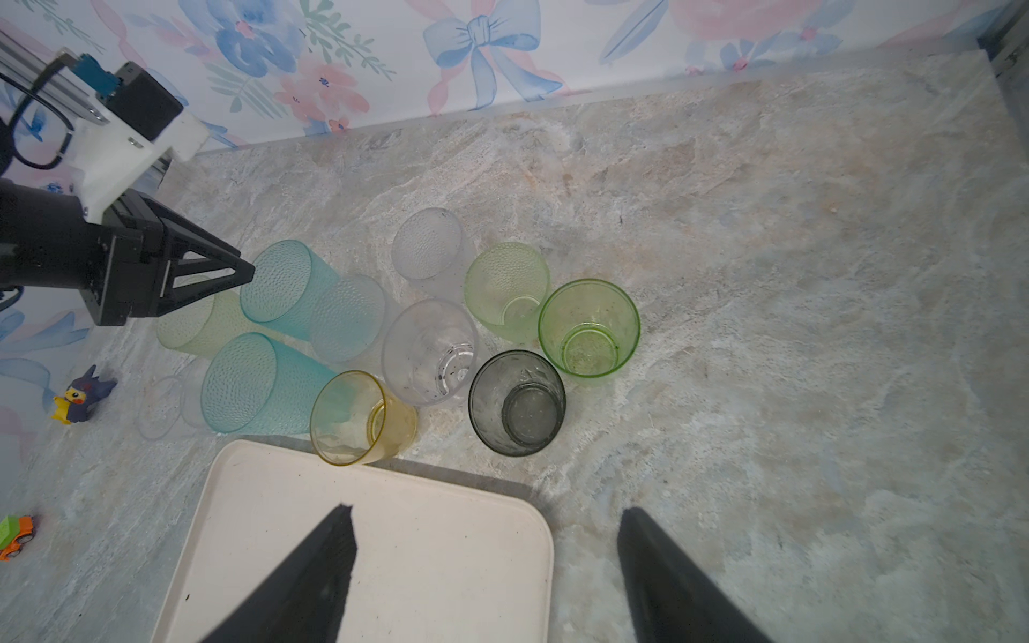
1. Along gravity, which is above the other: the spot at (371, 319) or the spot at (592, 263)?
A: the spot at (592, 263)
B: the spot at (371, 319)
B
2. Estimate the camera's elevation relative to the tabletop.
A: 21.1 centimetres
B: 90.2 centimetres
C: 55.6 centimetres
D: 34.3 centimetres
D
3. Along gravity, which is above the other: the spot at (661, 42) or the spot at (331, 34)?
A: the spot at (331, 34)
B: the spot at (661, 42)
A
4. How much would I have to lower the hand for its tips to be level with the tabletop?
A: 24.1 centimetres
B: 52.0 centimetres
A
